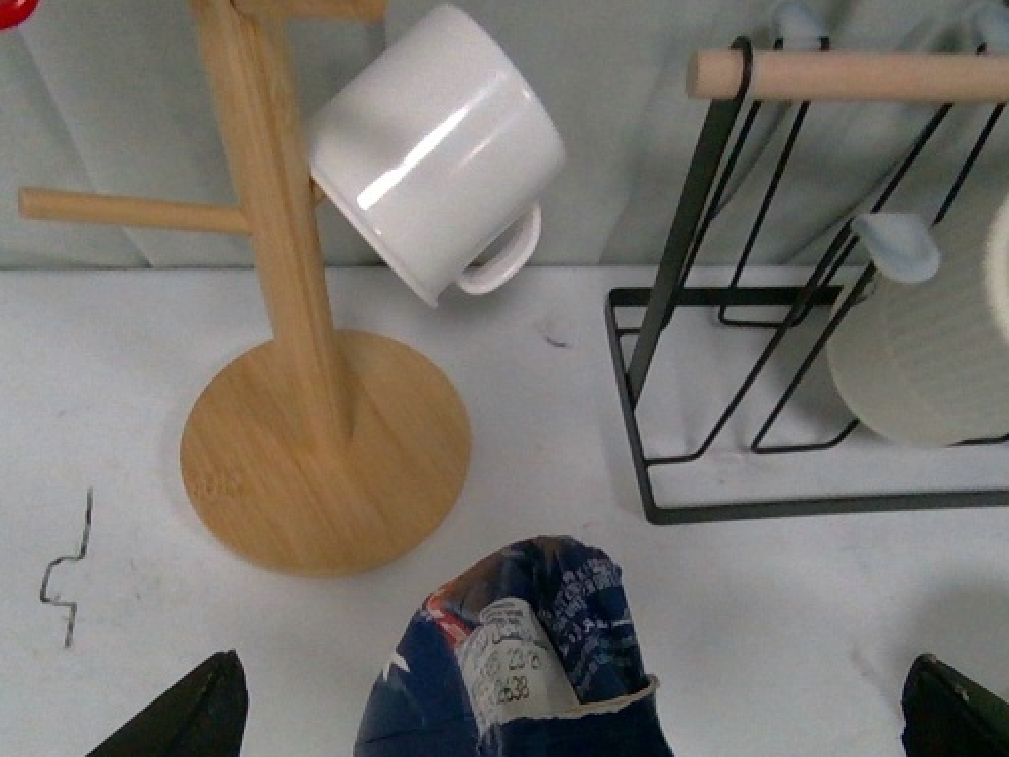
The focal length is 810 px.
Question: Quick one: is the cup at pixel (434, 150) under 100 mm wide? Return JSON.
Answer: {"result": true}

